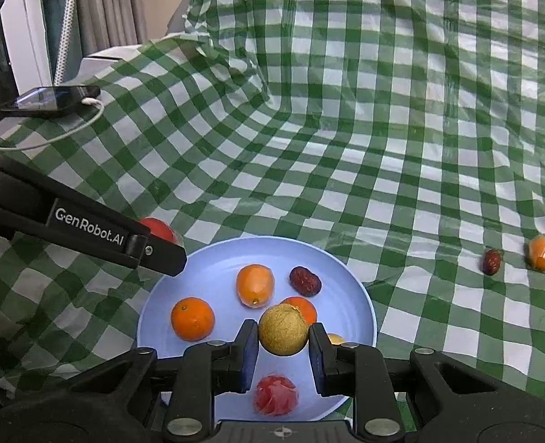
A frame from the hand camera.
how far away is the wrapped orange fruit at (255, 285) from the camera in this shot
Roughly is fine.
29 centimetres
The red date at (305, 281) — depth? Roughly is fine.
30 centimetres
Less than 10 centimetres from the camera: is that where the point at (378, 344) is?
no
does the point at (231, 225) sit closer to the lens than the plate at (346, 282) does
no
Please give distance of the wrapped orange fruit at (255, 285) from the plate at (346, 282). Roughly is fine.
8 centimetres
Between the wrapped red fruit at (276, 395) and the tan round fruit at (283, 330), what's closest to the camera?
the tan round fruit
